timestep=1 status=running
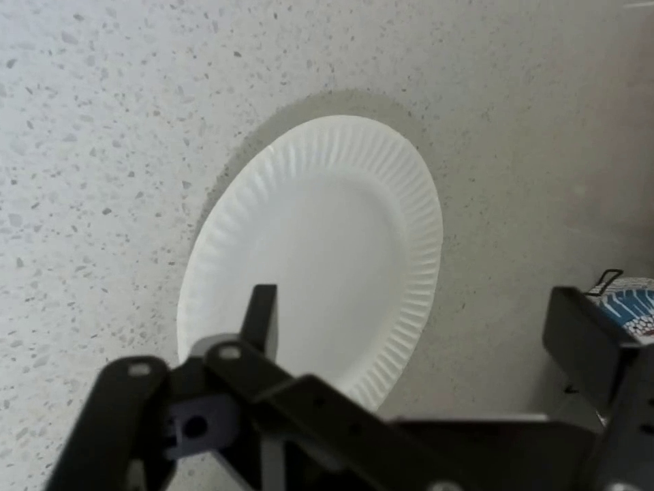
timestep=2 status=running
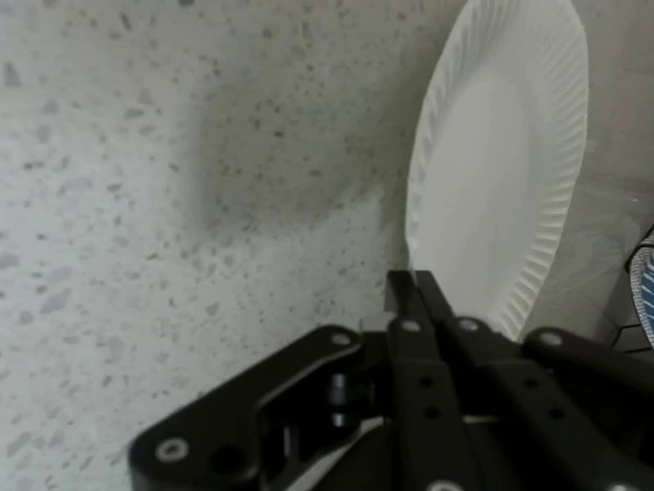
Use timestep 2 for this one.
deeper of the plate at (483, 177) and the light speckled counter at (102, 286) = The plate
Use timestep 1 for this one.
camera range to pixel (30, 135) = 19.1 cm
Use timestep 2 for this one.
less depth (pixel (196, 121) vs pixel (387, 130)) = Pixel (196, 121)
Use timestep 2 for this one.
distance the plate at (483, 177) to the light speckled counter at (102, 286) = 18.0 cm
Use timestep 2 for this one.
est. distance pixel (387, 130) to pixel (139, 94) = 9.2 cm
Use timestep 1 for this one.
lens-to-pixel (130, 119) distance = 21.5 cm
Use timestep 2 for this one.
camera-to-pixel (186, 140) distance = 11.6 cm
